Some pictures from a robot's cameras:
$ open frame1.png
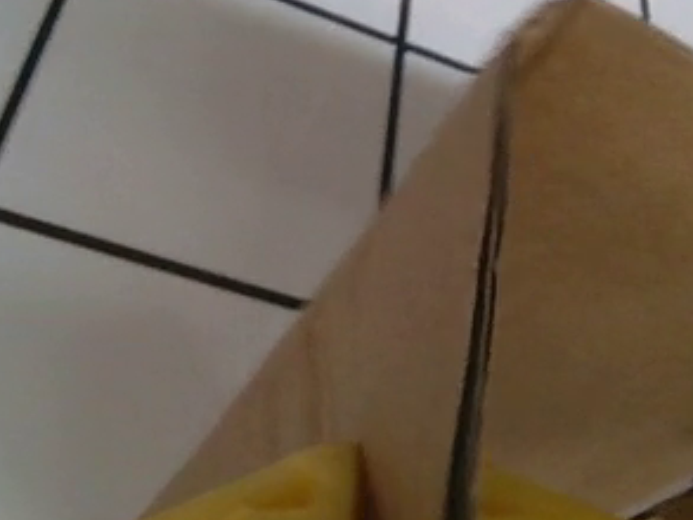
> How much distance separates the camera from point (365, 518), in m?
0.086
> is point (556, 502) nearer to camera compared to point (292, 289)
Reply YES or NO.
YES.
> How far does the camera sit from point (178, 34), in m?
0.259
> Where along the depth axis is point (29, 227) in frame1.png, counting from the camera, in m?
0.216
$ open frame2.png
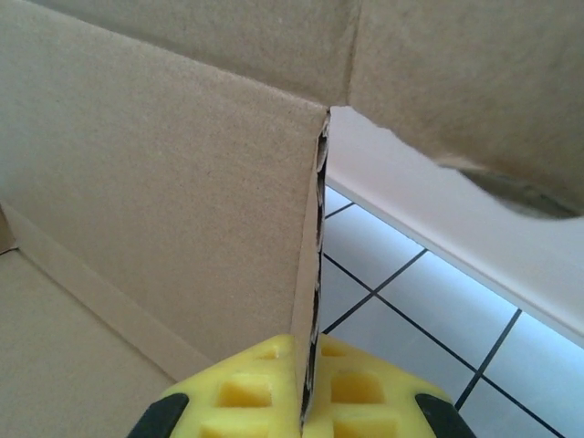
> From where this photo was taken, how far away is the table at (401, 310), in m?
0.309
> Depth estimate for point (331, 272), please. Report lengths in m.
0.334
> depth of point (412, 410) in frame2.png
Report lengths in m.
0.058
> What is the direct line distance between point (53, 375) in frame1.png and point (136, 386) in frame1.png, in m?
0.018
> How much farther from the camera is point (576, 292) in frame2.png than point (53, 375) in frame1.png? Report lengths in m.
0.122
